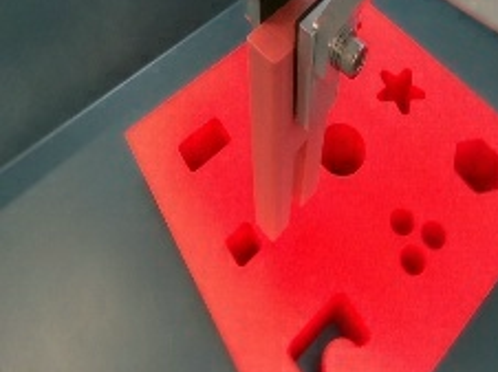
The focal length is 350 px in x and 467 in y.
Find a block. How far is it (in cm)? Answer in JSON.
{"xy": [424, 199], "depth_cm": 22.8}
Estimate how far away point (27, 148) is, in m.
0.326
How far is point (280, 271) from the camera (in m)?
0.213
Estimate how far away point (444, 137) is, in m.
0.249
